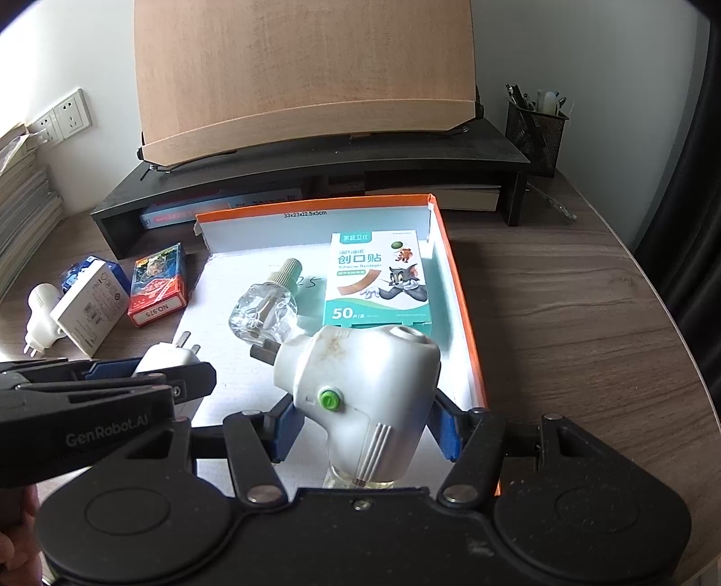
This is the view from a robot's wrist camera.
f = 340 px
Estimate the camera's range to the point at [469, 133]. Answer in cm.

31.2 centimeters

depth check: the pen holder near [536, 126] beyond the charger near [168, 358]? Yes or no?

yes

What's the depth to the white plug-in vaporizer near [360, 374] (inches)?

4.3 inches

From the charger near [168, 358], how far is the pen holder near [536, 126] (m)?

0.479 meters

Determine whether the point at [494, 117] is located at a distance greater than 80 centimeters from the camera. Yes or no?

no

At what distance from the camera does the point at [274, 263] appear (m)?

0.302 meters

